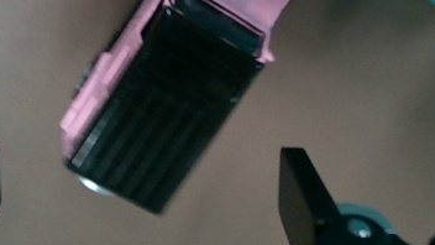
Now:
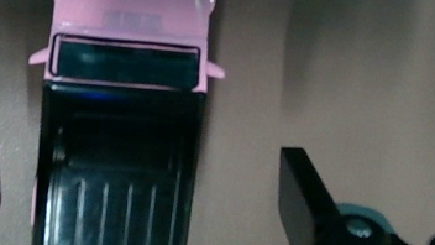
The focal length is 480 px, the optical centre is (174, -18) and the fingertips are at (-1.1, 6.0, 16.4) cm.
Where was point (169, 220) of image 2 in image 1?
[196, 139]
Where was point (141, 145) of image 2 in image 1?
[210, 80]
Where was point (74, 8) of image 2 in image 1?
out of view
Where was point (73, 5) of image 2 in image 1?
out of view
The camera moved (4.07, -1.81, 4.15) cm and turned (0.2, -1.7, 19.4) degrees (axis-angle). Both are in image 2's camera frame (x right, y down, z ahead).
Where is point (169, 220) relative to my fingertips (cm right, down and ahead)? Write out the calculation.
In image 1: (196, 139)
Lens distortion: small
Corrected for the turn = (196, 139) rotated by (-0.2, 1.7, -19.4) degrees = (262, 123)
Shift in y = 123 - 220 = -97 px
Pixels from centre = 123 - (-18) = 141 px
Depth = (focal length * move down - pixels from centre * move ahead) / shift = (480 * (-1.81) - 141 * 4.15) / (-97) = (-868.8 - 585.15) / (-97) = -1453.95 / (-97) = 15.0 cm
Right of the camera = (x - centre x) * depth / focal length = (169 - 174) * 15.0 / 480 = -0.2 cm
Down from the camera = (y - centre y) * depth / focal length = (220 - (-18)) * 15.0 / 480 = 7.4 cm
From the fingertips = (right, down, depth) - fingertips = (-0.2, 7.4, 15.0) - (-1.1, 6.0, 16.4) = (0.9, 1.4, -1.4) cm
If I closed now, would that point be between the fingertips? maybe
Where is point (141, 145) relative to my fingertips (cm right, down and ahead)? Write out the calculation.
In image 1: (210, 80)
Lens distortion: small
Corrected for the turn = (210, 80) rotated by (-0.2, 1.7, -19.4) degrees = (255, 62)
Shift in x = 255 - 141 = 114 px
Pixels from centre = 255 - 174 = 81 px
Depth = (focal length * move right - pixels from centre * move ahead) / shift = (480 * 4.07 - 81 * 4.15) / 114 = (1953.6 - 336.15) / 114 = 1617.45 / 114 = 14.2 cm
Right of the camera = (x - centre x) * depth / focal length = (141 - 174) * 14.2 / 480 = -1.0 cm
Down from the camera = (y - centre y) * depth / focal length = (145 - (-18)) * 14.2 / 480 = 4.8 cm
From the fingertips = (right, down, depth) - fingertips = (-1.0, 4.8, 14.2) - (-1.1, 6.0, 16.4) = (0.1, -1.2, -2.2) cm
If I closed now, would that point be between the fingertips? maybe
